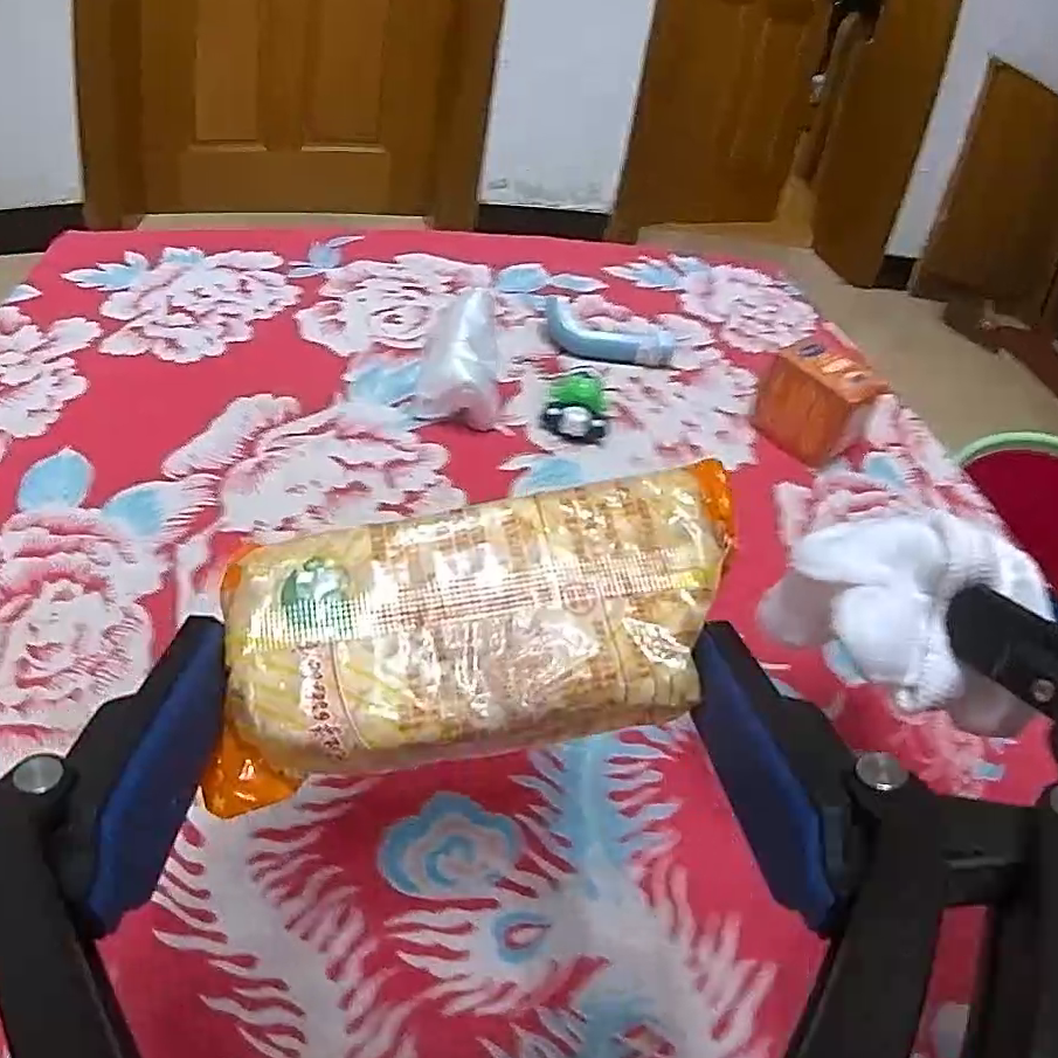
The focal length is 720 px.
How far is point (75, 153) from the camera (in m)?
1.427
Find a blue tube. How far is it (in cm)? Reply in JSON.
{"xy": [648, 348], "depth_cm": 36.2}
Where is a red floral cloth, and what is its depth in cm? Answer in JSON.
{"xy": [518, 966], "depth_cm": 14.5}
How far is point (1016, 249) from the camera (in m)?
1.920
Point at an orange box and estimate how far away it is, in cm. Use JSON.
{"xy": [810, 396], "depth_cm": 31.1}
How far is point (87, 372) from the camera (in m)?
0.318
